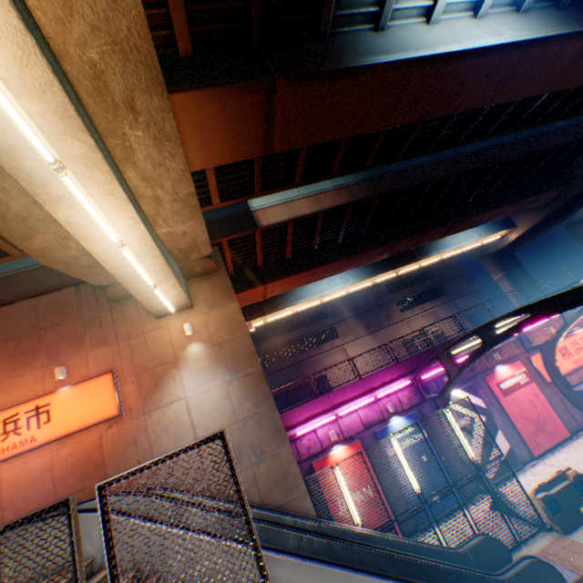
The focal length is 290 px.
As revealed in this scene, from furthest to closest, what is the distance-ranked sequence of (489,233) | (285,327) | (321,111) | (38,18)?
(285,327) → (489,233) → (321,111) → (38,18)

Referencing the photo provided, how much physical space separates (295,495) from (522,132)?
24845mm

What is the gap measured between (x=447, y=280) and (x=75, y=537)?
4830cm

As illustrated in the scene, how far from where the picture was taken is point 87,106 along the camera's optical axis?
199 inches

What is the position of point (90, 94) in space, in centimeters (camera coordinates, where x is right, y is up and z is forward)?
(-338, 332, 491)

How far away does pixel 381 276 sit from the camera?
24.7 meters

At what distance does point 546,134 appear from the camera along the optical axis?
19.4 meters

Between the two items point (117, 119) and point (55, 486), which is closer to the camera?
point (117, 119)

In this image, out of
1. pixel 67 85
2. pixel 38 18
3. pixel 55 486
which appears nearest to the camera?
pixel 38 18

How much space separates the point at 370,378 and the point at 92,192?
14.8m

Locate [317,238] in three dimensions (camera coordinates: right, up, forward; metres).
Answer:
(1.53, 3.14, 17.17)

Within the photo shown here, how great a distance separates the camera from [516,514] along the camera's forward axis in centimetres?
1160

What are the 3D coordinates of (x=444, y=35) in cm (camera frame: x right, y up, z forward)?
(431, 725, 824)

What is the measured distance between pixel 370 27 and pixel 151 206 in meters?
7.68

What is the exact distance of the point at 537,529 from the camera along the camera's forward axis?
1038 cm

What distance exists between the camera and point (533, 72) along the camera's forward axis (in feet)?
32.6

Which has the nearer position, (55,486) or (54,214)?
(54,214)

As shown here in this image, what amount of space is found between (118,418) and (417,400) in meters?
14.1

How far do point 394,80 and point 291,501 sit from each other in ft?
43.8

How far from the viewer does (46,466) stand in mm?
9641

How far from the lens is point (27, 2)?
378cm

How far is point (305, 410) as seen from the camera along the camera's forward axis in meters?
15.1
